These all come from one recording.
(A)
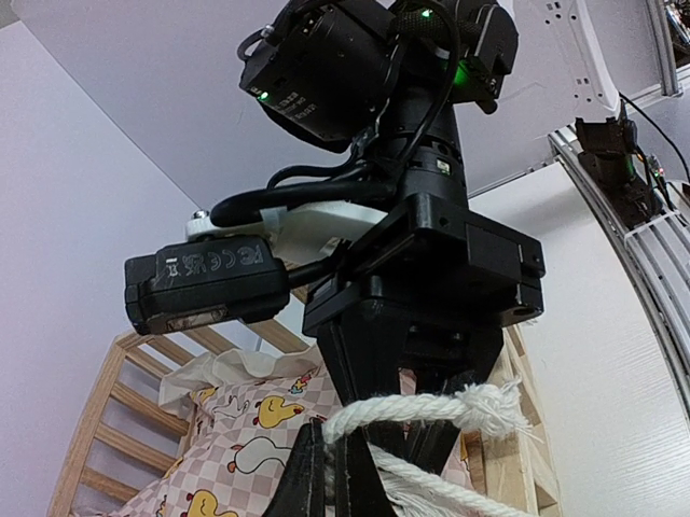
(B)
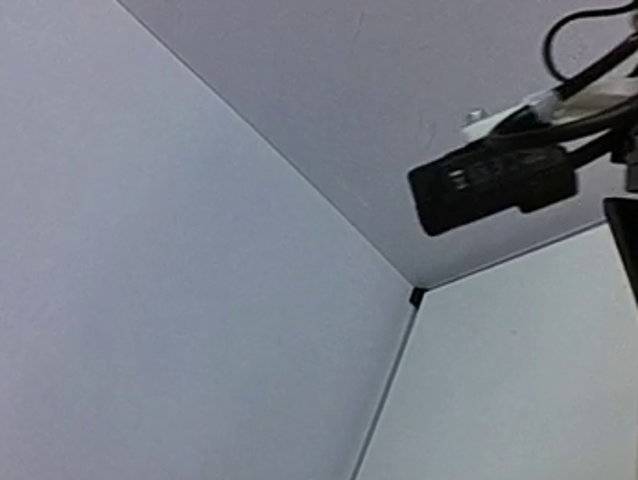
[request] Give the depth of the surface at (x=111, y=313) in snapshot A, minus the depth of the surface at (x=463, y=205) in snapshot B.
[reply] 14.4 inches.
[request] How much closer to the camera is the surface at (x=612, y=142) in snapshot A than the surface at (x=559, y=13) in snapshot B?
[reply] 9.2 inches.
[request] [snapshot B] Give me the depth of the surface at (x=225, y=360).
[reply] About 29.1 inches.
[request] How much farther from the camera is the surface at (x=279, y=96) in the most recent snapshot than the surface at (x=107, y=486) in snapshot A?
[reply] 19.5 inches.
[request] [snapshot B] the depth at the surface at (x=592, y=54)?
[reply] About 24.8 inches.
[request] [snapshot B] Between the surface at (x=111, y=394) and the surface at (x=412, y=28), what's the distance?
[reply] About 20.9 inches.
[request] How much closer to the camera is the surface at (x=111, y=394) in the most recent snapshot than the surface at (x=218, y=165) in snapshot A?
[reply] 5.0 inches.
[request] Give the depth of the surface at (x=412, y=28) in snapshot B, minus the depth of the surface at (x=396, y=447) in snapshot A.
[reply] 23.4 inches.
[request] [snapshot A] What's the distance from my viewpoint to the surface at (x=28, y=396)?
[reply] About 14.8 inches.
